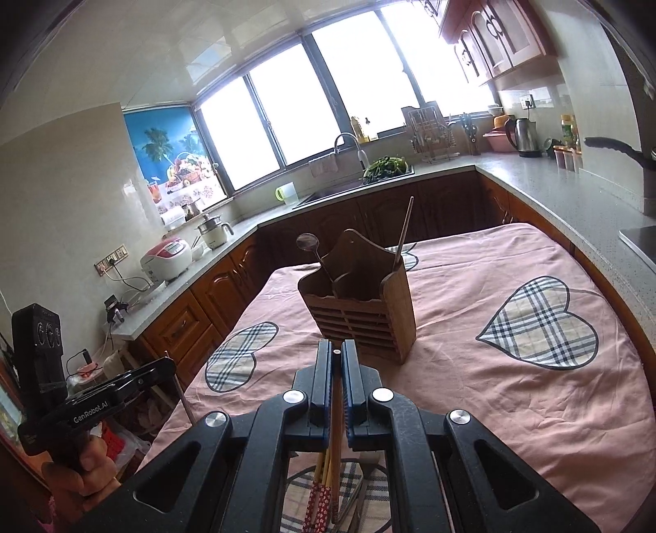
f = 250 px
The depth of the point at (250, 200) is 221.4 centimeters.
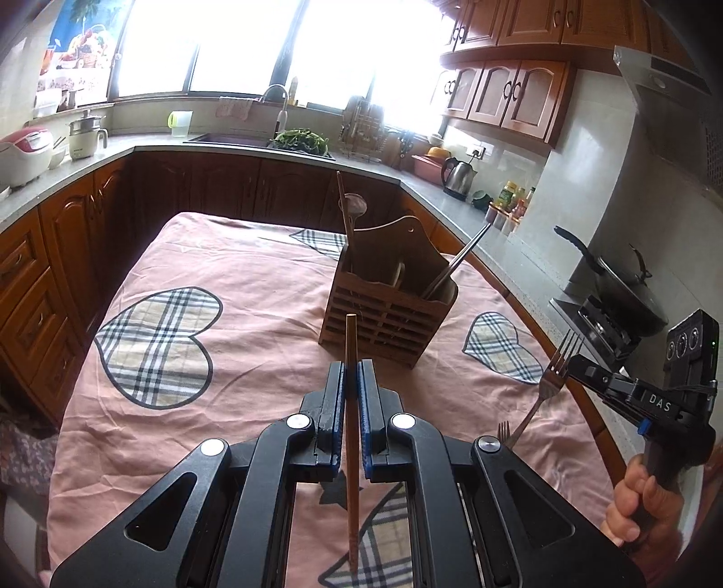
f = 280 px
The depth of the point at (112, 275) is 105.1 centimeters.
